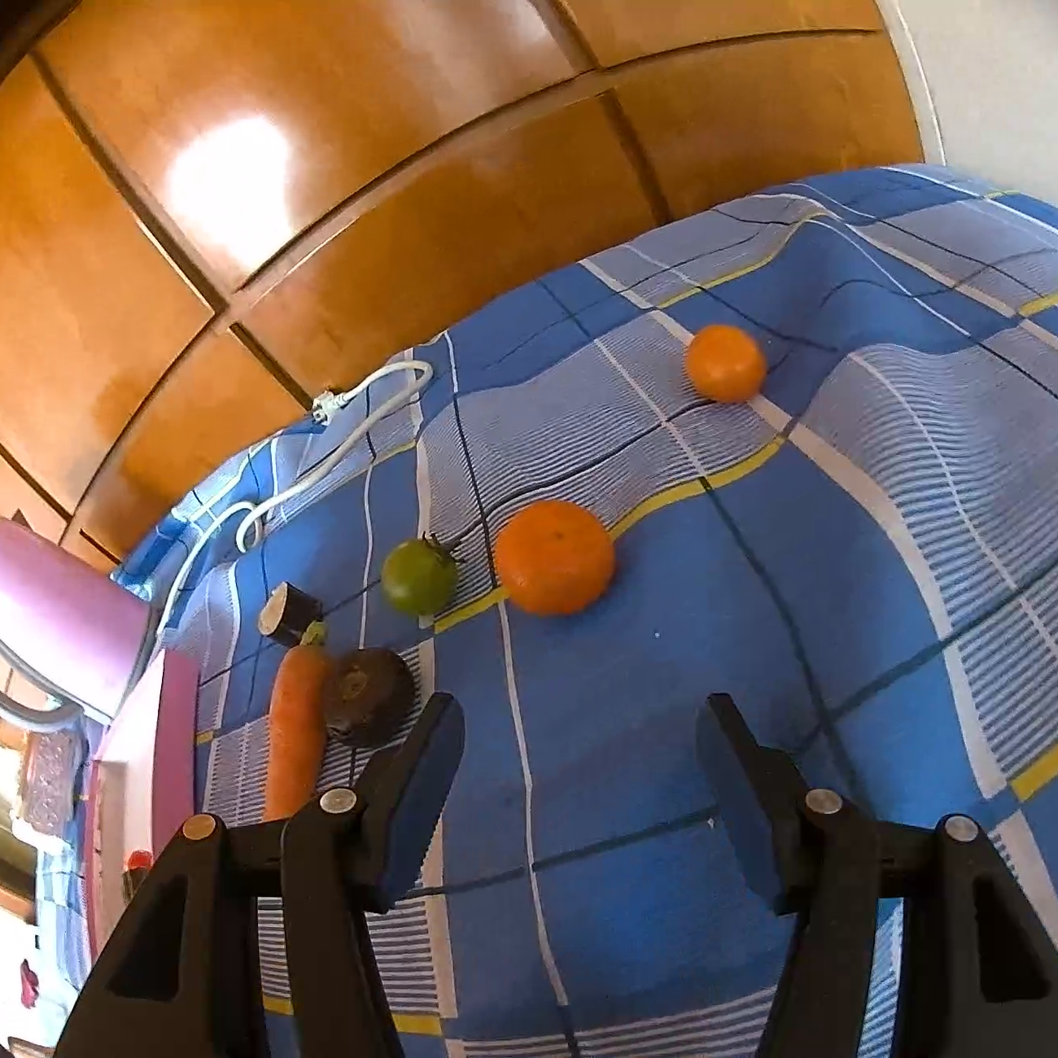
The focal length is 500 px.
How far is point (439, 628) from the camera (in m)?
0.21
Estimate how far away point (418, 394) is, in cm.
34.1
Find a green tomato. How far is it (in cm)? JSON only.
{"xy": [420, 574], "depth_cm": 19.6}
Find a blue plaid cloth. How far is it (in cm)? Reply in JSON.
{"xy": [876, 611], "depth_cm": 10.8}
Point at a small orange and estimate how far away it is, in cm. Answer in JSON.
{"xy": [725, 363], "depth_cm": 19.1}
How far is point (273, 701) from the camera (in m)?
0.19
